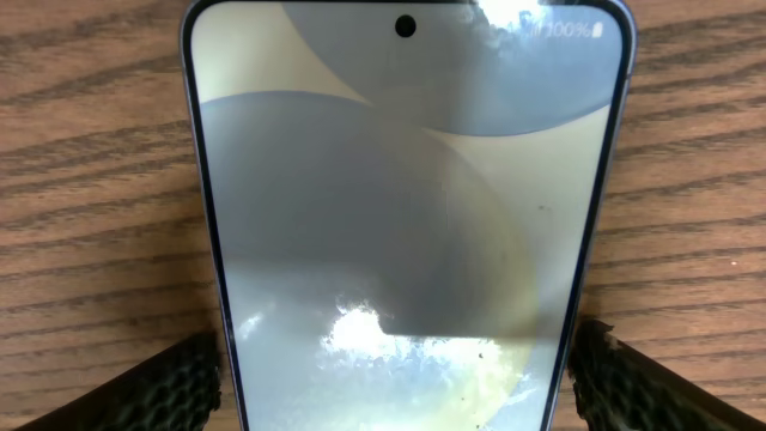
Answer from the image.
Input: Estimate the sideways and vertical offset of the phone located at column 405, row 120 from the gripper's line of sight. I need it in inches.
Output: Go 0.2 in to the right and 2.3 in up.
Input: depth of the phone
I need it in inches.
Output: 2.6 in from the camera.
